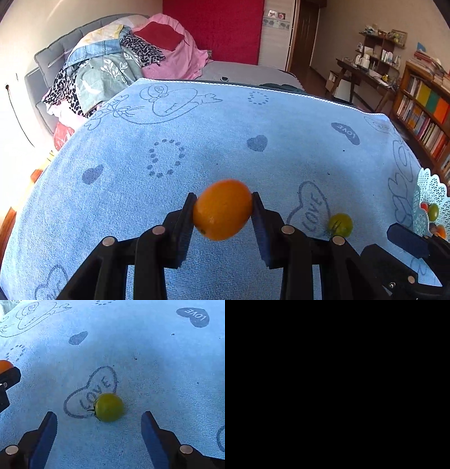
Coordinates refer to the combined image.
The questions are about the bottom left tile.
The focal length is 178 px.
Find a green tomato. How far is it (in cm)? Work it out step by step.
Pixel: (108, 407)
Endpoints: (94, 410), (124, 404)
Span in pixels = √((124 - 94)² + (410 - 404)²) = 31 px
Physical span ≈ 3.1 cm
Distance from the camera = focal length · physical span / span in pixels = 178 · 3.1 / 31 = 17.8 cm
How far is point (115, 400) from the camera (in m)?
0.175
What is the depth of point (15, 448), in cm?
7.5
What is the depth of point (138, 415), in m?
0.180
